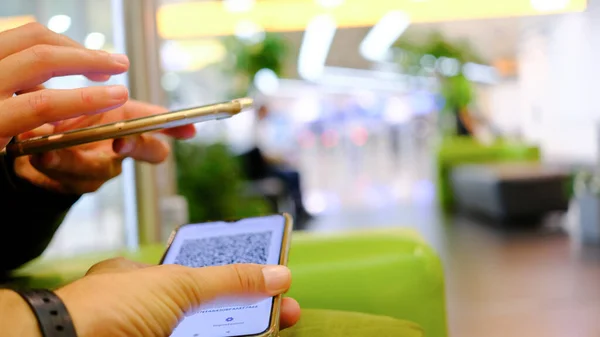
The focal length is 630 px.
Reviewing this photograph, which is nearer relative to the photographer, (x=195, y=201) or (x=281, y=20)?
(x=195, y=201)

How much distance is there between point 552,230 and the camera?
5492mm

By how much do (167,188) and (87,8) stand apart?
100 centimetres

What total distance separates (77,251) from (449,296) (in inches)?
80.9

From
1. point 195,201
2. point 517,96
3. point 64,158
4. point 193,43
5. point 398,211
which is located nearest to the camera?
point 64,158

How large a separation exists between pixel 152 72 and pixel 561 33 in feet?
31.8

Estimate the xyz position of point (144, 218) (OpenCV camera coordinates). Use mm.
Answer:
(-677, 218, 2723)

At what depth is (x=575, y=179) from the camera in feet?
17.4

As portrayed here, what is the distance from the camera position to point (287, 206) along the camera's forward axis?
7059 mm

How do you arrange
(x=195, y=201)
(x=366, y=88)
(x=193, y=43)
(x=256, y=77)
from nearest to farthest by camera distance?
(x=195, y=201) < (x=256, y=77) < (x=193, y=43) < (x=366, y=88)

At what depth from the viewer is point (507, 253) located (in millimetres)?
4617

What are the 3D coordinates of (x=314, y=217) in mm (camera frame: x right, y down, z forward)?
(181, 610, 7793)

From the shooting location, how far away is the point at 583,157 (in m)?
10.6

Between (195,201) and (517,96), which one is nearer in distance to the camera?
(195,201)

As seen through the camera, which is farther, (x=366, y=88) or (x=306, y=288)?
(x=366, y=88)

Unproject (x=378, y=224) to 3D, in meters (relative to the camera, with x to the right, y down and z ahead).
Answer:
(0.88, 0.63, 7.00)

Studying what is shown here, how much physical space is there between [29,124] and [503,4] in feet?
31.0

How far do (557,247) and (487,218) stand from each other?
1.77 meters

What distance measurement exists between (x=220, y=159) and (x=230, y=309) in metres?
3.75

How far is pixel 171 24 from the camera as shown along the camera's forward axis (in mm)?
8906

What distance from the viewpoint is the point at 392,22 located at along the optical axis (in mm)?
10031

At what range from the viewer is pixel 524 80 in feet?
45.9

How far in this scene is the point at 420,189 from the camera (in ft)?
37.3
